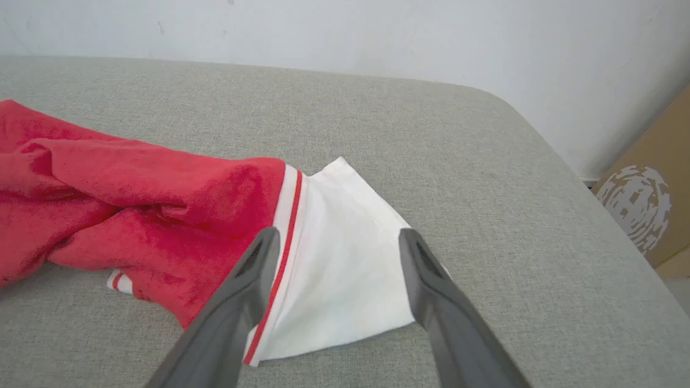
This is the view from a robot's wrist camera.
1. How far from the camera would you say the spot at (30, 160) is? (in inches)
approximately 5.9 inches
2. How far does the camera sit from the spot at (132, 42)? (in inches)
approximately 21.5 inches
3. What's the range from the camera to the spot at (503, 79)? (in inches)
approximately 24.4 inches
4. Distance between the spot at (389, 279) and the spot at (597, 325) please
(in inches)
approximately 5.9 inches
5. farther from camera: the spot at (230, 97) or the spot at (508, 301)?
the spot at (230, 97)
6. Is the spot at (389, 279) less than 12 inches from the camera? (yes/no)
yes
